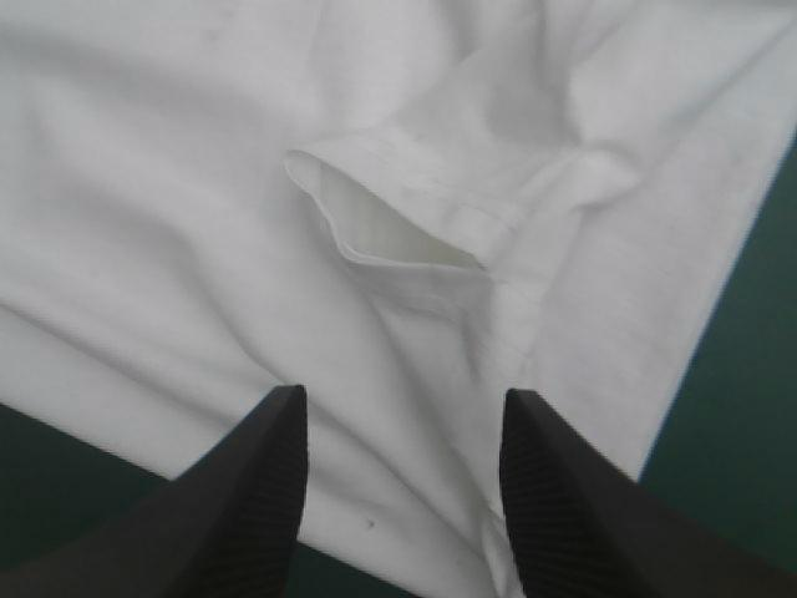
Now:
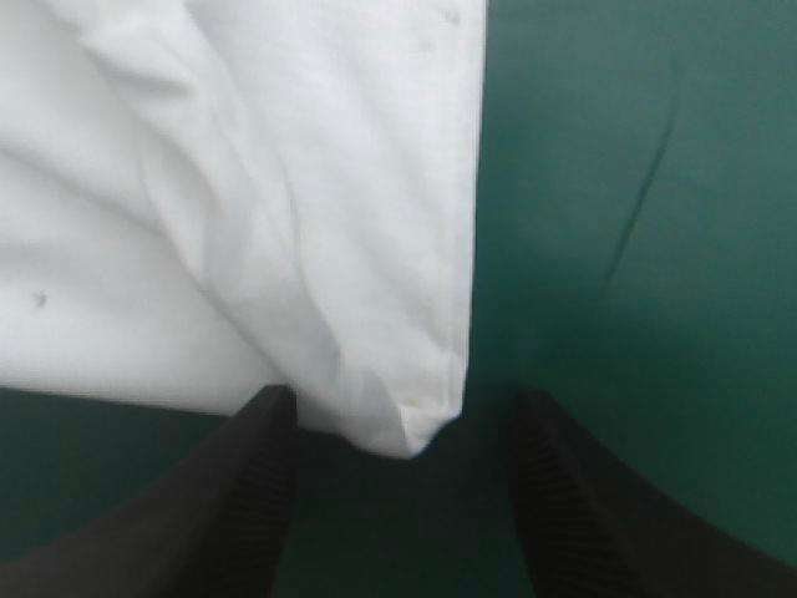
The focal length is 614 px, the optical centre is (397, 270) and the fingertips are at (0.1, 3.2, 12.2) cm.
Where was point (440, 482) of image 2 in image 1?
out of view
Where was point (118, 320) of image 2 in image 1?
[407, 545]
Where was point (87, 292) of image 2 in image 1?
[396, 527]
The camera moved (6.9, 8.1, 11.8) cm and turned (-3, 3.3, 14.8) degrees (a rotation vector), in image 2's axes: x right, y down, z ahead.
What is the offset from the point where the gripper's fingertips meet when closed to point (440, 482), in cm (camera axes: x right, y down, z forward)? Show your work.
Same point in image 1: out of view, so can't triangulate
Depth by eye ~ 13.2 cm
Right of the camera = (x - centre x) * depth / focal length = (440 - 397) * 13.2 / 614 = 0.9 cm
Down from the camera = (y - centre y) * depth / focal length = (482 - 270) * 13.2 / 614 = 4.6 cm
From the fingertips = (right, down, depth) - fingertips = (0.9, 4.6, 13.2) - (0.1, 3.2, 12.2) = (0.8, 1.4, 1.0) cm
Between the fingers? maybe
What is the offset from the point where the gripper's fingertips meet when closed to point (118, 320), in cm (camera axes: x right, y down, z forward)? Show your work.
Same point in image 1: (407, 545)
Lens distortion: small
Corrected for the turn = (407, 545) rotated by (3, -3.3, -14.8) degrees = (436, 500)
Disparity in x = 436 - 118 = 318 px
Pixels from centre = 436 - 397 = 39 px
Depth = (focal length * move right - pixels from centre * move ahead) / disparity = (614 * 6.9 - 39 * 11.8) / 318 = (4236.6 - 460.2) / 318 = 3776.4 / 318 = 11.9 cm
Right of the camera = (x - centre x) * depth / focal length = (118 - 397) * 11.9 / 614 = -5.4 cm
Down from the camera = (y - centre y) * depth / focal length = (320 - 270) * 11.9 / 614 = 1.0 cm
From the fingertips = (right, down, depth) - fingertips = (-5.4, 1.0, 11.9) - (0.1, 3.2, 12.2) = (-5.5, -2.2, -0.3) cm
Between the fingers? no
